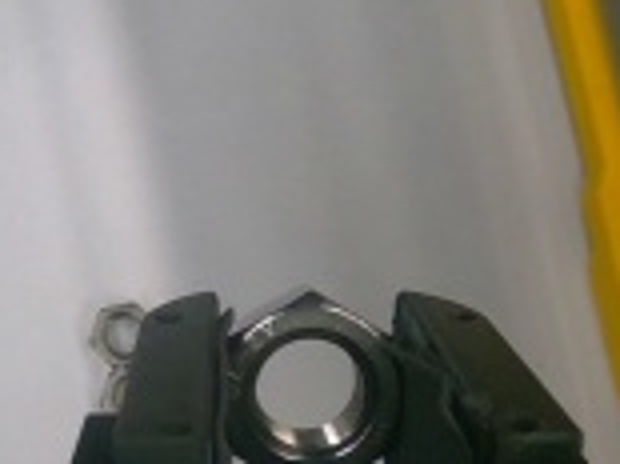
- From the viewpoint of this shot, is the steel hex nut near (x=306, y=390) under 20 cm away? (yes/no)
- no
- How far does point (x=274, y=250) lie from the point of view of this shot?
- Relative to the camera, point (x=274, y=250) sits at a depth of 30.6 cm.
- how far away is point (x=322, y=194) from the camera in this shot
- In camera coordinates, point (x=322, y=194) has a depth of 31.2 cm.
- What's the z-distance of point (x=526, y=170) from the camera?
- The camera is separated from point (x=526, y=170) by 32.4 cm.
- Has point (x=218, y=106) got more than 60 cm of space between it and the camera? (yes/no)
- no
